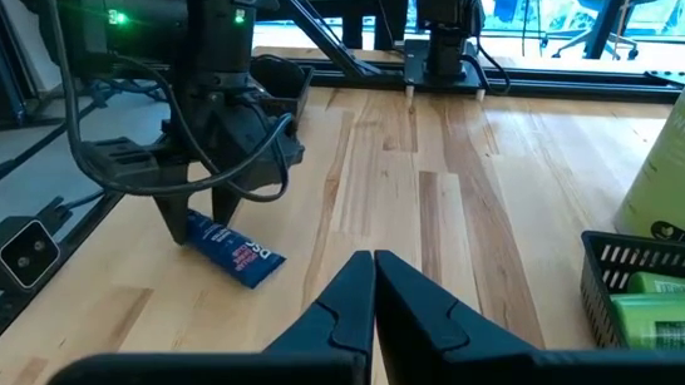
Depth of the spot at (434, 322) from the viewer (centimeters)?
6.6 cm
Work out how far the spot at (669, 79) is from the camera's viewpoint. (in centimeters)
62.8 cm
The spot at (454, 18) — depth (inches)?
21.7 in
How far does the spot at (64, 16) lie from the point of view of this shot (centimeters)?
21.5 cm
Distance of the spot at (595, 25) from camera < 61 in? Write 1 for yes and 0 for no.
0
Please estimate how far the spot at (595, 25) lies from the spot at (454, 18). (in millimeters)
2298 mm
